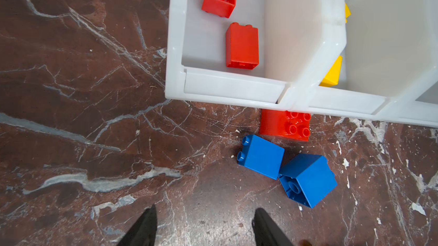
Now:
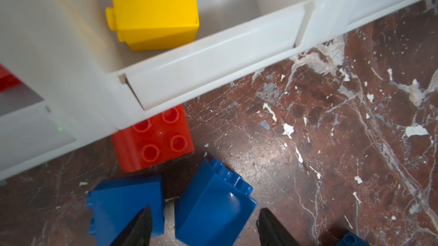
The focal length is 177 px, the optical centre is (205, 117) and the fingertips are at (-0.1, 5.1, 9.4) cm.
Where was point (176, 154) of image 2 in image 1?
[302, 138]
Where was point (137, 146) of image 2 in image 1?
[286, 123]
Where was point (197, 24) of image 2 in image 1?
[336, 83]
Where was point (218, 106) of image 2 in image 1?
[314, 129]
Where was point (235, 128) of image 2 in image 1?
[319, 145]
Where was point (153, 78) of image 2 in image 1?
[322, 95]
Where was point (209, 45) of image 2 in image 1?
[346, 94]
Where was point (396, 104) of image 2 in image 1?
[408, 183]
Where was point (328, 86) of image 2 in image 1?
[372, 150]
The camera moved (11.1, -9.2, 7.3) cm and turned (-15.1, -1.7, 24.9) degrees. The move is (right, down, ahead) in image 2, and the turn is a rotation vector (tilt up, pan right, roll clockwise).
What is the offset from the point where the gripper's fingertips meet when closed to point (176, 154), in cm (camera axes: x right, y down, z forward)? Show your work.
Match in image 1: (302, 138)
Lens distortion: small
Corrected for the turn = (302, 138) rotated by (15.1, 1.7, -24.9) degrees = (302, 46)
Parallax in x = 302 - 176 = 126 px
Pixels from centre = 302 - 205 = 97 px
Depth = (focal length * move right - pixels from centre * move ahead) / parallax = (177 * 11.1 - 97 * 7.3) / 126 = (1964.7 - 708.1) / 126 = 1256.6 / 126 = 10.0 cm
Right of the camera ~ -1.6 cm
Down from the camera ~ 1.9 cm
Offset = (right, down, depth) - fingertips = (-1.6, 1.9, 10.0) - (-0.1, 5.1, 9.4) = (-1.5, -3.2, 0.6) cm
Between the fingers? no
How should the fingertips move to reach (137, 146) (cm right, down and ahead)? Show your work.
Match in image 1: (286, 123)
Lens distortion: small
Corrected for the turn = (286, 123) rotated by (15.1, 1.7, -24.9) degrees = (281, 38)
Parallax in x = 281 - 137 = 144 px
Pixels from centre = 281 - 205 = 76 px
Depth = (focal length * move right - pixels from centre * move ahead) / parallax = (177 * 11.1 - 76 * 7.3) / 144 = (1964.7 - 554.8) / 144 = 1409.9 / 144 = 9.8 cm
Right of the camera = (x - centre x) * depth / focal length = (137 - 205) * 9.8 / 177 = -3.8 cm
Down from the camera = (y - centre y) * depth / focal length = (146 - 117) * 9.8 / 177 = 1.6 cm
Offset = (right, down, depth) - fingertips = (-3.8, 1.6, 9.8) - (-0.1, 5.1, 9.4) = (-3.7, -3.5, 0.4) cm
Between the fingers? no
